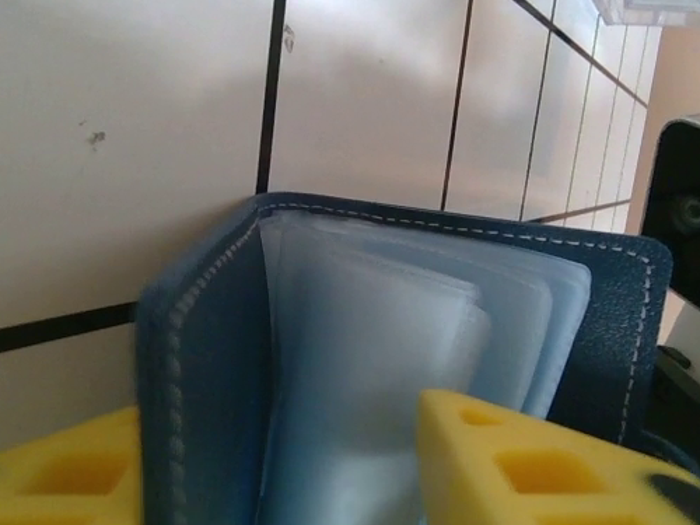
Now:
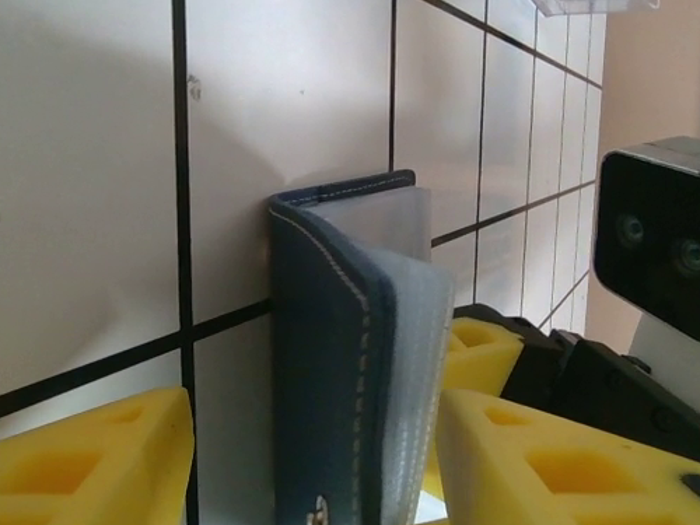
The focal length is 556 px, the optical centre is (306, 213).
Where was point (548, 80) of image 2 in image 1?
[600, 91]
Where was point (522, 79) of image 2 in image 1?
[577, 85]
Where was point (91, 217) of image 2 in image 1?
[184, 151]
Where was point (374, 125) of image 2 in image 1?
[440, 108]
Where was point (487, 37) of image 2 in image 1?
[551, 36]
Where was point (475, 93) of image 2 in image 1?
[533, 91]
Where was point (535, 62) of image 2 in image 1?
[591, 70]
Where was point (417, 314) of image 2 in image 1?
moved
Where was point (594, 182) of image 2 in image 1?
[628, 202]
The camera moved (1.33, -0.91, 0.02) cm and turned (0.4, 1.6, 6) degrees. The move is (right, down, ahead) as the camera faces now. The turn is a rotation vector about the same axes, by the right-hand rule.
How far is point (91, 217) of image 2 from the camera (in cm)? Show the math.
Match in image 1: (184, 151)
Lens distortion: small
With the camera's turn undone = (184, 151) rotated by (-0.4, -1.6, -6) degrees = (162, 168)
Shift in x = 162 - 91 = 71 px
Pixels from centre = 162 - 306 = -144 px
Depth = (focal length * move right - pixels from centre * move ahead) / shift = (556 * 1.33 - (-144) * 0.02) / 71 = (739.48 - (-2.88)) / 71 = 742.36 / 71 = 10.5 cm
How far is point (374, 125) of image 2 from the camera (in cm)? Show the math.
Match in image 1: (440, 108)
Lens distortion: small
With the camera's turn undone = (440, 108) rotated by (-0.4, -1.6, -6) degrees = (412, 100)
Shift in x = 412 - 374 = 38 px
Pixels from centre = 412 - 306 = 106 px
Depth = (focal length * move right - pixels from centre * move ahead) / shift = (556 * 1.33 - 106 * 0.02) / 38 = (739.48 - 2.12) / 38 = 737.36 / 38 = 19.4 cm
